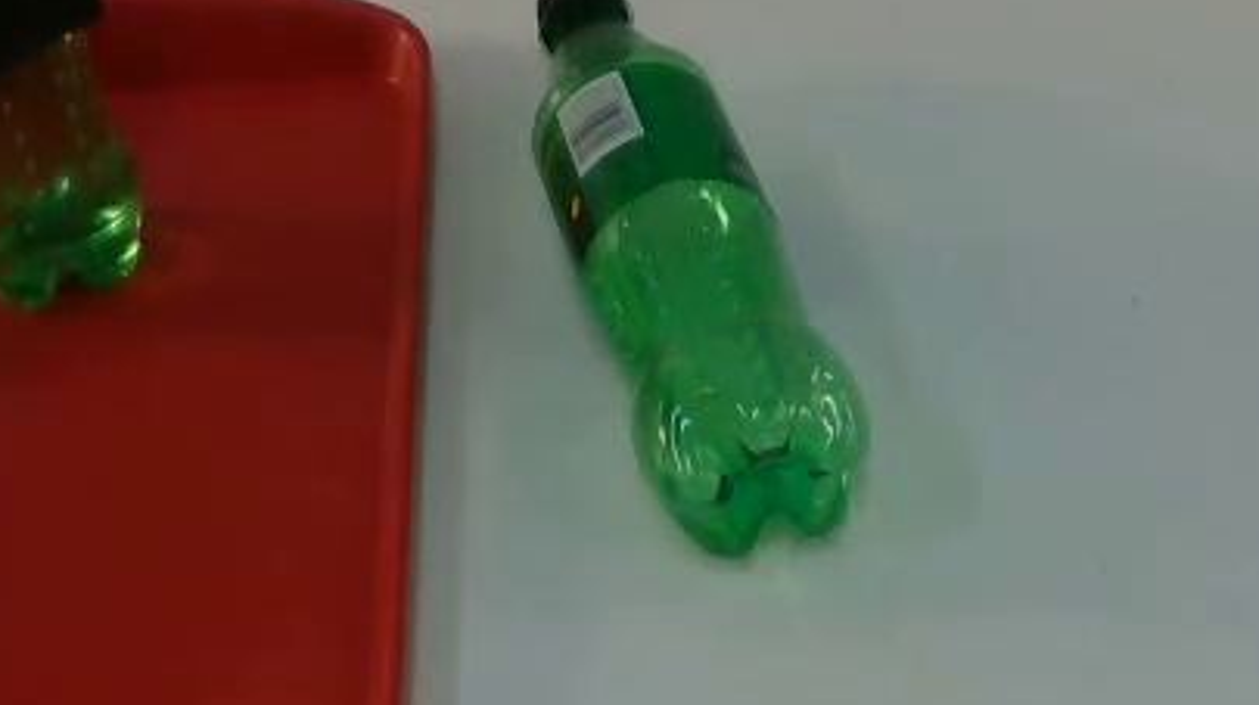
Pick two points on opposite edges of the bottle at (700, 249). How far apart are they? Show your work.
Physical size ≈ 5.6 cm
Endpoints: (592, 301), (771, 216)
Size in pixels = sqrt((771 - 592)^2 + (301 - 216)^2) = 198 px
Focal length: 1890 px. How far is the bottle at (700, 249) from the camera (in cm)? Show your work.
Depth = focal length * physical size / size in pixels = 1890 * 5.6 / 198 = 53.5 cm
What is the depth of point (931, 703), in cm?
48.2
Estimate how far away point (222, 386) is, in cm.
56.7
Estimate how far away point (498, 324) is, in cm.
58.3
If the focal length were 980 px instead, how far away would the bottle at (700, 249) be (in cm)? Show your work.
Depth = focal length * physical size / size in pixels = 980 * 5.6 / 198 = 27.7 cm
